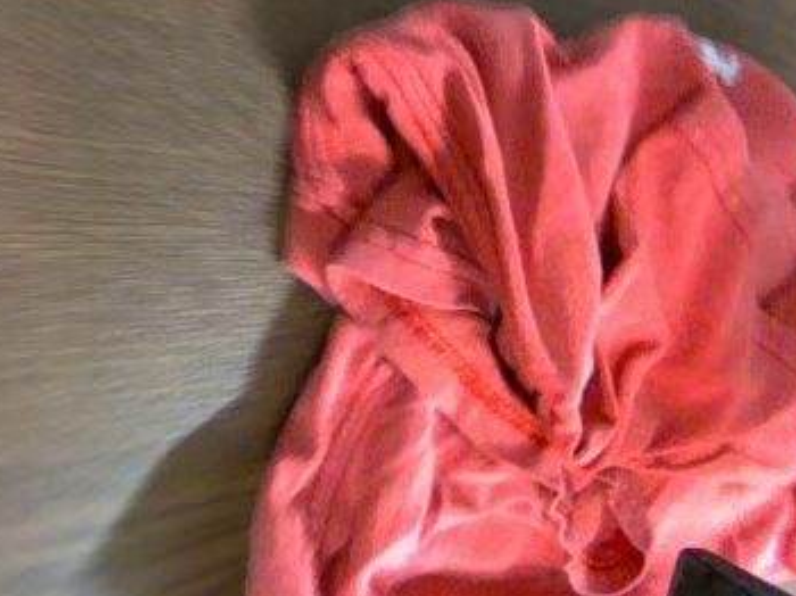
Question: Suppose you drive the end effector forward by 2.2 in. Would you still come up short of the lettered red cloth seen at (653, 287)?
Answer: yes

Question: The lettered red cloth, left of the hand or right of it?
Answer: right

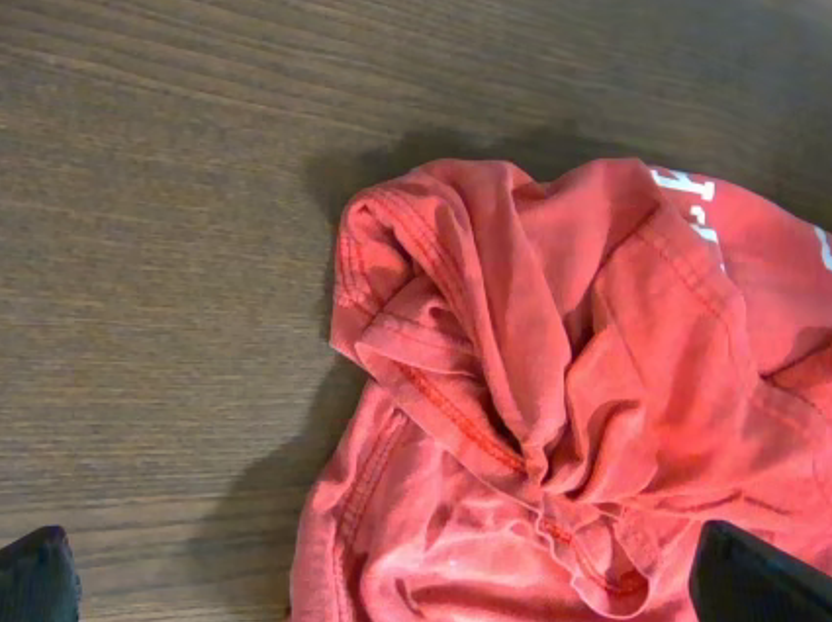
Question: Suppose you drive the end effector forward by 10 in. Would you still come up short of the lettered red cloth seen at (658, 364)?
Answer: no

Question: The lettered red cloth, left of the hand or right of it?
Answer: right

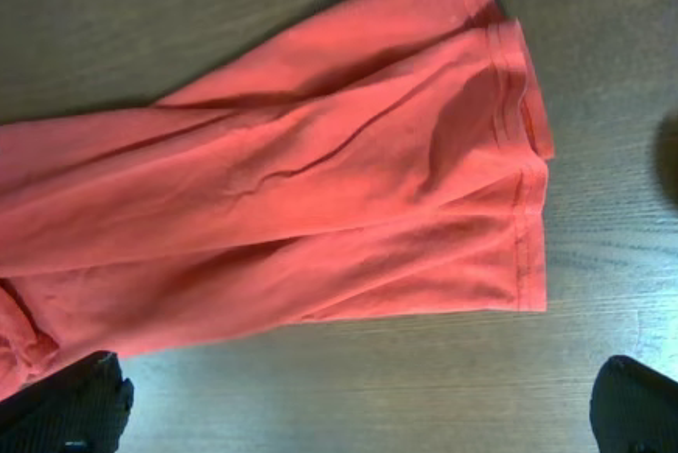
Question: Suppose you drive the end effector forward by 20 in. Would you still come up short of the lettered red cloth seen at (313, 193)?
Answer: no

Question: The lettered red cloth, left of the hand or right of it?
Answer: left

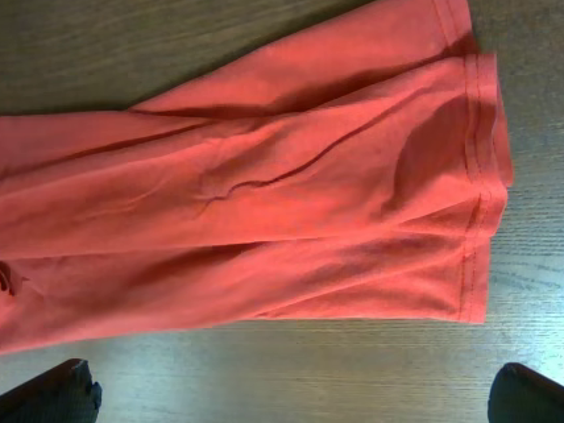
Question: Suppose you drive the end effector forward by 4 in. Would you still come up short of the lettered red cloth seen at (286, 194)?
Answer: yes

